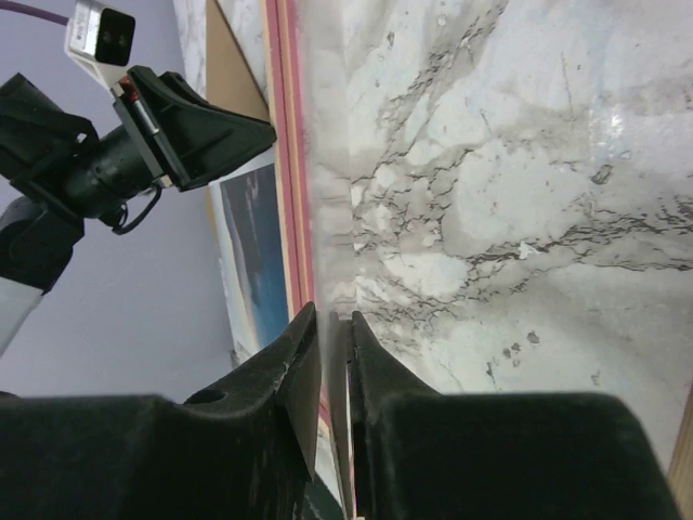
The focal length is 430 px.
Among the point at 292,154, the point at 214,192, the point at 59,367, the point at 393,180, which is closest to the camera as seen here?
the point at 393,180

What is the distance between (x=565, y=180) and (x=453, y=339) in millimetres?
106

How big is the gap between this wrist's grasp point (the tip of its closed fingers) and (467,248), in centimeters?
8.8

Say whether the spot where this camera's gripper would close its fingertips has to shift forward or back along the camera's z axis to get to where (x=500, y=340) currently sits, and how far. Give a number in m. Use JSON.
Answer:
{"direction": "forward", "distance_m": 0.047}

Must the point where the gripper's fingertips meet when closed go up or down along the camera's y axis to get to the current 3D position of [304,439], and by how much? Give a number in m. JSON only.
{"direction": "down", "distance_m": 0.024}

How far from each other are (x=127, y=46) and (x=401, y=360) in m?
0.34

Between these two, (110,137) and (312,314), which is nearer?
(312,314)

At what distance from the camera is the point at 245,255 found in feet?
1.97

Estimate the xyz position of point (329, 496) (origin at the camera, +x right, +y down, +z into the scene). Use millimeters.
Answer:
(-23, 268, 484)

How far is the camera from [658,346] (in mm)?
134

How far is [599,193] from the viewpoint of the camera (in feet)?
0.47

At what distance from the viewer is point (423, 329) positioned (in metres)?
0.25

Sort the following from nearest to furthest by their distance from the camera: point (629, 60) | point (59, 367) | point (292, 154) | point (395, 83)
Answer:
point (629, 60) → point (395, 83) → point (292, 154) → point (59, 367)

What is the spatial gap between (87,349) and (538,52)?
89.6 cm

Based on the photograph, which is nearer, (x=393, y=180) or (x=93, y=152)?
(x=393, y=180)

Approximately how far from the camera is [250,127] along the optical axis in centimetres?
34.5

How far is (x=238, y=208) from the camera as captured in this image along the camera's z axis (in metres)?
0.58

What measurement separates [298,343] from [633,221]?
0.11 m

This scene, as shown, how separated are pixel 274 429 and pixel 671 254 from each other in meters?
0.13

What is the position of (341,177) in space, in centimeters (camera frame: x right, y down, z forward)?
(-0.6, -6.2, 30.7)

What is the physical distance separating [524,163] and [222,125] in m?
0.26

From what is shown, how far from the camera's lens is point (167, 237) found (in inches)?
32.78

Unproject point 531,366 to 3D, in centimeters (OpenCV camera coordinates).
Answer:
(7.9, 4.5, 18.3)

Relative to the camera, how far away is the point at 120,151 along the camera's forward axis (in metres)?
0.36

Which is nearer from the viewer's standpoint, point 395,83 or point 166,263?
point 395,83

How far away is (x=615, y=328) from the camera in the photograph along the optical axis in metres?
0.15

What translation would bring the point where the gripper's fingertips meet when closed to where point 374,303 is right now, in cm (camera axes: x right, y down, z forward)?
(2.3, 0.9, 15.0)
